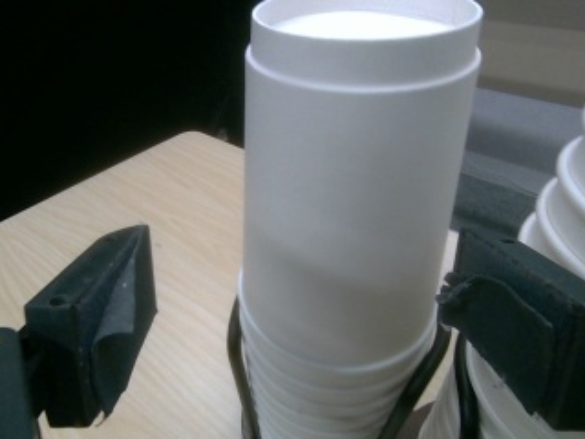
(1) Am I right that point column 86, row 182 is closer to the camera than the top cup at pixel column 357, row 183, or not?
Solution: Nope.
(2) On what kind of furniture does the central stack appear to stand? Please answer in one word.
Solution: Table
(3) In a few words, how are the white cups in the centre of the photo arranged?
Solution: Nested in a vertical stack
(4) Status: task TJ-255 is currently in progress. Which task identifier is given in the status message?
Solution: The task identifier given is TJ-255.
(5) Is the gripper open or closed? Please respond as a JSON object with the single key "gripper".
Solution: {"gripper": "open"}
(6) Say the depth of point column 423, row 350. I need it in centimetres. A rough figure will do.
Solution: ~16 centimetres.
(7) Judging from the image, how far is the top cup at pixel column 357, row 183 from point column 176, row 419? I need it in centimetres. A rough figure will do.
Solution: ~24 centimetres.
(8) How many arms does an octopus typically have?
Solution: An octopus typically has eight arms.
